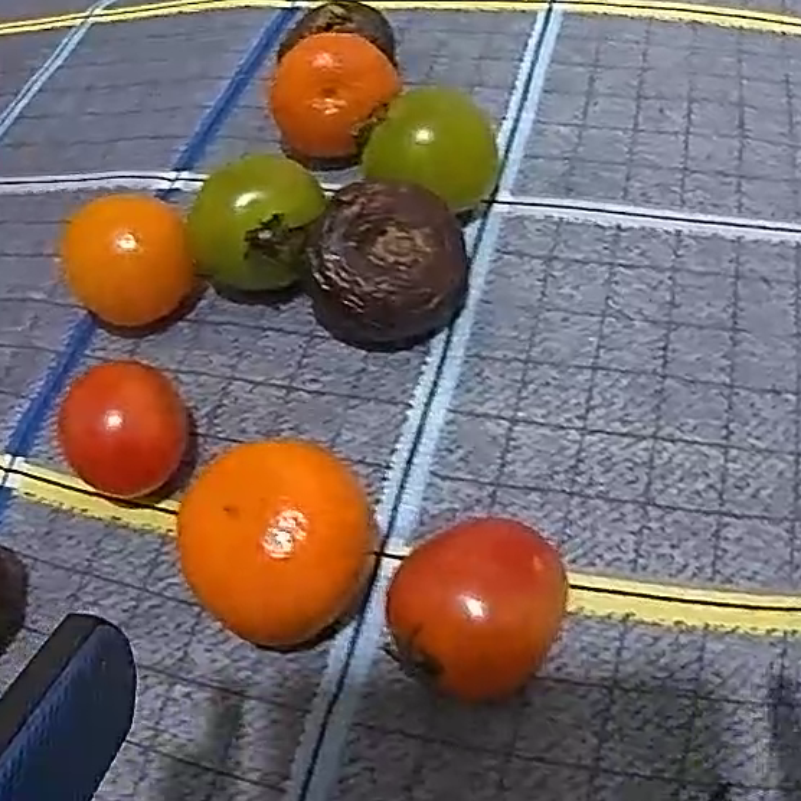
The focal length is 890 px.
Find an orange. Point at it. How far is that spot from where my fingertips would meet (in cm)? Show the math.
Where the fingertips would meet: pixel (510, 607), depth ≈ 12.9 cm
Orange: pixel (277, 540), depth ≈ 15.3 cm
Ahead = object depth - fingertip depth = 15.3 - 12.9 = 2.4 cm
Right of the fingertips ≈ -4.2 cm
Down from the fingertips ≈ -0.5 cm
Distance = √(ahead² + right² + down²) = √(2.4² + (-4.2)² + (-0.5)²) = 4.9 cm
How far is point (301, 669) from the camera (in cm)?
16.8
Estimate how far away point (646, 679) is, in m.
0.16
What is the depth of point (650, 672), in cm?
16.3
